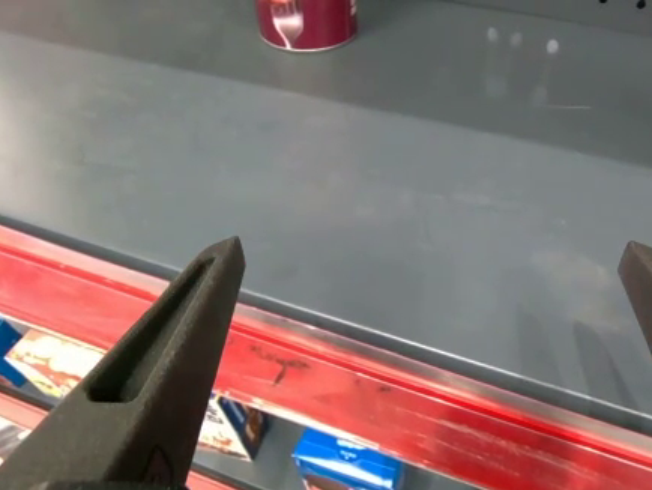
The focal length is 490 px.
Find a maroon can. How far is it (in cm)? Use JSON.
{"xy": [304, 23], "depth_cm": 34.1}
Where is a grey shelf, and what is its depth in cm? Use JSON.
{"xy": [525, 166], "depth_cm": 27.6}
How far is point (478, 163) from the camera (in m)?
0.277
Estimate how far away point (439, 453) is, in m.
0.204
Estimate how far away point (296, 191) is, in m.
0.258
